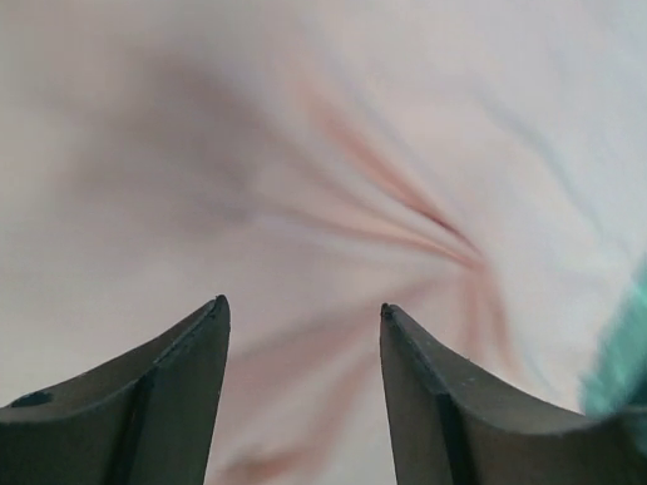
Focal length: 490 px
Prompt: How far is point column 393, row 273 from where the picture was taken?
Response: ~269 millimetres

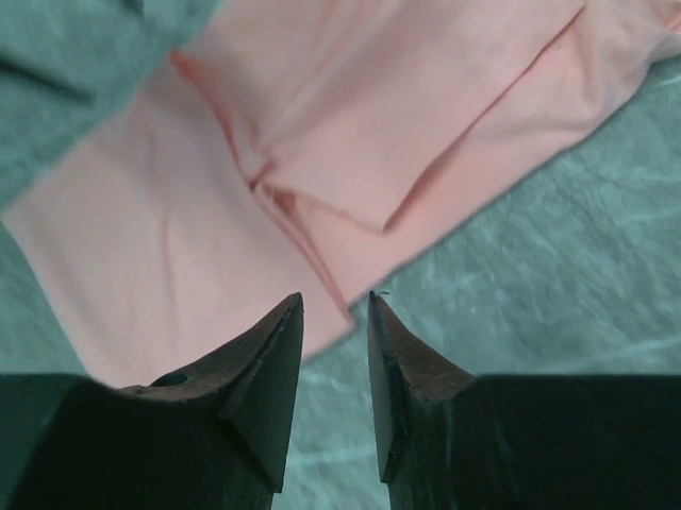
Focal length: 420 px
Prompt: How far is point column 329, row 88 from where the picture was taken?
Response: ~260 millimetres

